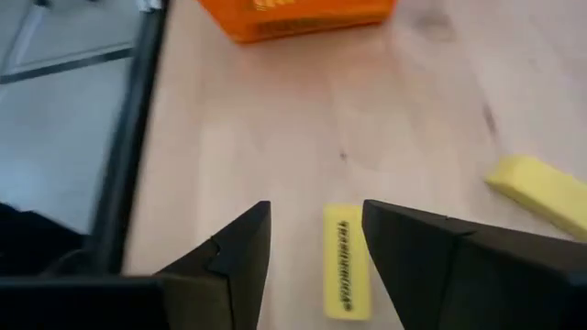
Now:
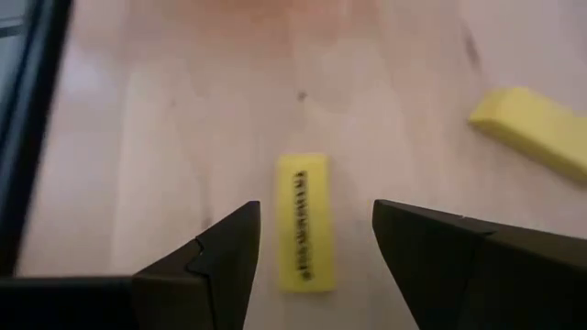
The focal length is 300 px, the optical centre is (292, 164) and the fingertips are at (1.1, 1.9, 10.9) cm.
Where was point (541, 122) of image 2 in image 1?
[549, 187]
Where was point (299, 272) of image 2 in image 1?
[342, 303]
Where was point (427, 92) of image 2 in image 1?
[450, 154]
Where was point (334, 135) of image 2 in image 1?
[369, 189]
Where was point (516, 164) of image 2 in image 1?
[529, 222]
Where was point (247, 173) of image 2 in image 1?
[299, 219]
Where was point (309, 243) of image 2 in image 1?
[350, 281]
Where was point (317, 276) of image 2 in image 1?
[356, 307]
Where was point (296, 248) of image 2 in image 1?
[339, 284]
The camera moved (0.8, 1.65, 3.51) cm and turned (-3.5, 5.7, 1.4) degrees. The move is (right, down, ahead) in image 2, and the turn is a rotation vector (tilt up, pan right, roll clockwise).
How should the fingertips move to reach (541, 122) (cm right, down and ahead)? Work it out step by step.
Same point in image 1: (549, 187)
Lens distortion: small
With the camera's turn undone = (549, 187) rotated by (3.5, -5.7, -1.4) degrees = (501, 162)
Shift in x = 501 - 541 = -40 px
Pixels from centre = 501 - 292 = 209 px
Depth = (focal length * move right - pixels from centre * move ahead) / shift = (300 * 0.8 - 209 * 3.51) / (-40) = (240 - 733.59) / (-40) = -493.59 / (-40) = 12.3 cm
Right of the camera ≈ 10.4 cm
Down from the camera ≈ -1.8 cm
Offset = (right, down, depth) - fingertips = (10.4, -1.8, 12.3) - (1.1, 1.9, 10.9) = (9.3, -3.7, 1.4) cm
Between the fingers? no
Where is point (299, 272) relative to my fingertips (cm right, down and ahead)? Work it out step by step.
Same point in image 1: (342, 303)
Lens distortion: small
With the camera's turn undone = (342, 303) rotated by (3.5, -5.7, -1.4) degrees = (314, 279)
Shift in x = 314 - 299 = 15 px
Pixels from centre = 314 - 292 = 22 px
Depth = (focal length * move right - pixels from centre * move ahead) / shift = (300 * 0.8 - 22 * 3.51) / 15 = (240 - 77.22) / 15 = 162.78 / 15 = 10.9 cm
Right of the camera = (x - centre x) * depth / focal length = (299 - 292) * 10.9 / 300 = 0.3 cm
Down from the camera = (y - centre y) * depth / focal length = (272 - 164) * 10.9 / 300 = 3.9 cm
Offset = (right, down, depth) - fingertips = (0.3, 3.9, 10.9) - (1.1, 1.9, 10.9) = (-0.8, 2.0, 0.0) cm
Between the fingers? no
